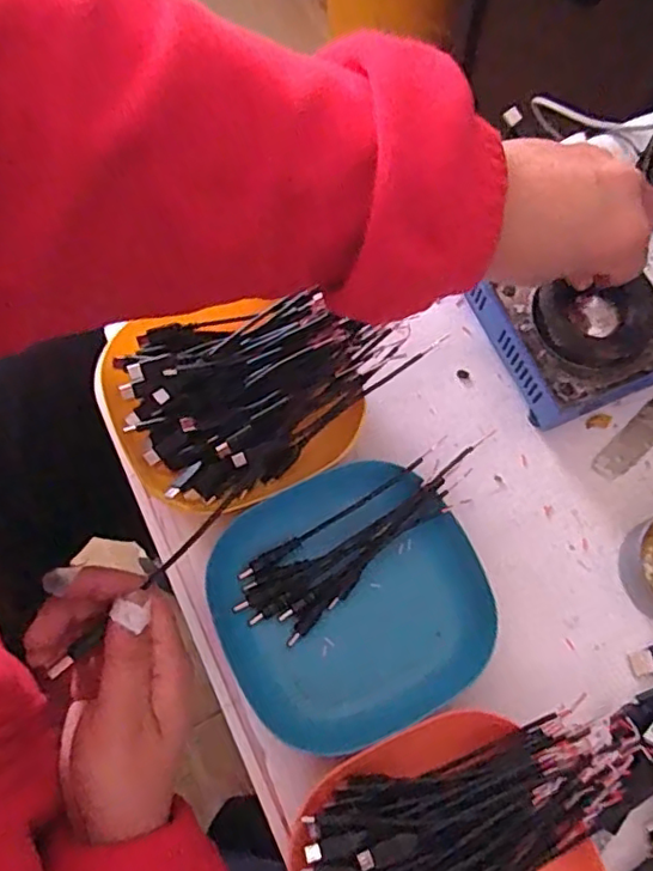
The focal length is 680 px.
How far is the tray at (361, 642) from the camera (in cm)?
37.2
